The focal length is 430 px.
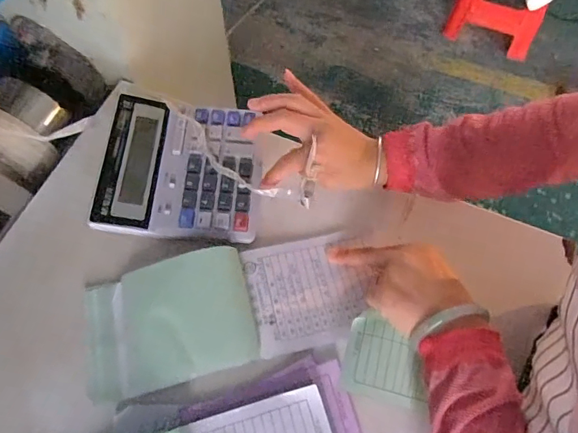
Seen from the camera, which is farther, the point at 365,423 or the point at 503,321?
the point at 503,321

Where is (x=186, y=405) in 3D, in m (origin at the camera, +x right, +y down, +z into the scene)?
(-0.091, 0.168, 0.382)

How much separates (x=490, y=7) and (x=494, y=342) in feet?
5.362

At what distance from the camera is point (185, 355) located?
37.0 cm

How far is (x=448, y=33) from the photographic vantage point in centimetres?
178.6

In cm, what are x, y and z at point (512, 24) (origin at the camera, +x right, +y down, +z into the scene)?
(82.5, -71.2, 159.3)

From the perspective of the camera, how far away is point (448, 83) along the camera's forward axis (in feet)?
5.365

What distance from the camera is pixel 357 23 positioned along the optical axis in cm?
179.7

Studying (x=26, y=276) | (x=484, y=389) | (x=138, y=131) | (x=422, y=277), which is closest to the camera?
(x=484, y=389)

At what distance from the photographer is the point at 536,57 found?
175.8 centimetres

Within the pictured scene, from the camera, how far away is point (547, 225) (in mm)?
707

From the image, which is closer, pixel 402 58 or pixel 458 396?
pixel 458 396

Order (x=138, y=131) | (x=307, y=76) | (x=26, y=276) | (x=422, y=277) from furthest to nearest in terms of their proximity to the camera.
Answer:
(x=307, y=76) > (x=138, y=131) > (x=26, y=276) > (x=422, y=277)

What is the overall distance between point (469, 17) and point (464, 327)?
1.662 meters

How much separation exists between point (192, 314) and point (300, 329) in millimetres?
101

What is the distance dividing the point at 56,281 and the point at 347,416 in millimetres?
297

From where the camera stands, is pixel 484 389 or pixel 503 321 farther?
pixel 503 321

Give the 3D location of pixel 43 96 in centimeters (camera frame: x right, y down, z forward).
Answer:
(-27.9, -13.7, 49.0)

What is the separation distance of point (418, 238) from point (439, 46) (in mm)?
1532

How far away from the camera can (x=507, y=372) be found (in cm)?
31.1

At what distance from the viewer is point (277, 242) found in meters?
0.437

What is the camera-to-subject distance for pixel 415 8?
72.06 inches

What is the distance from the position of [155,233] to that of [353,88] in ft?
4.525
